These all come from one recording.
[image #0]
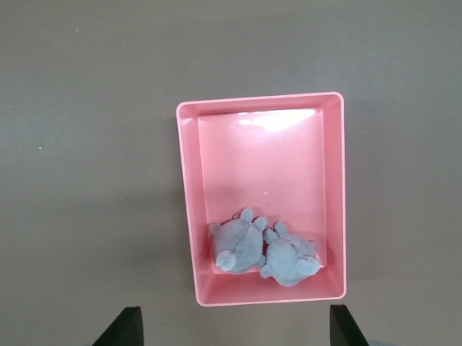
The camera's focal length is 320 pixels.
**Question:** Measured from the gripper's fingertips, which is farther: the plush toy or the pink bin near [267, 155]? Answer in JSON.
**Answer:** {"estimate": "pink bin"}

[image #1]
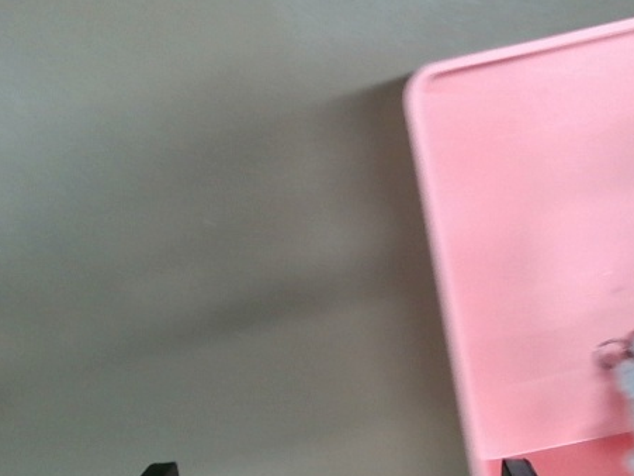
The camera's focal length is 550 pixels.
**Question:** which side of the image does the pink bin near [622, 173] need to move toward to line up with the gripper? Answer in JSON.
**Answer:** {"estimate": "left"}

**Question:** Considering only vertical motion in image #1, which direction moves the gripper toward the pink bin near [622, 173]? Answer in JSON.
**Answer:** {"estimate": "up"}

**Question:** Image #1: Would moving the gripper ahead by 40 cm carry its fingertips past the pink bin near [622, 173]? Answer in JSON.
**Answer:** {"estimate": true}

